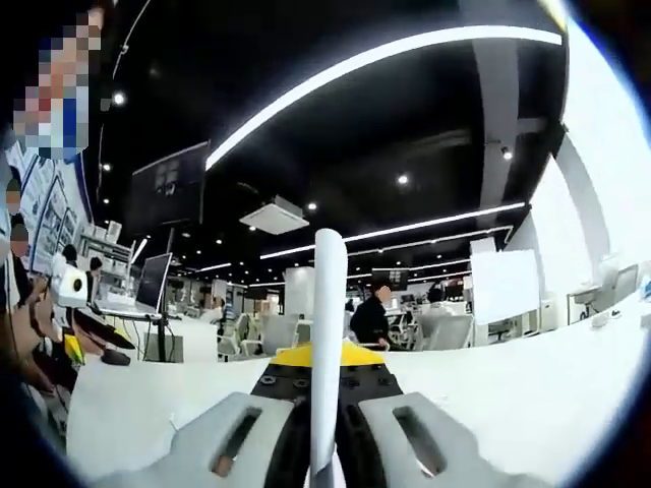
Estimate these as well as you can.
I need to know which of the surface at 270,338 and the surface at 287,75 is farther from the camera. the surface at 270,338
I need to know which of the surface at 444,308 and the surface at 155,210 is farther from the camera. the surface at 444,308
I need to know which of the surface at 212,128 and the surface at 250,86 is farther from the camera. the surface at 212,128
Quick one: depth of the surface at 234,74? 149 centimeters
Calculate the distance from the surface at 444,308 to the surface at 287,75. 298 centimeters
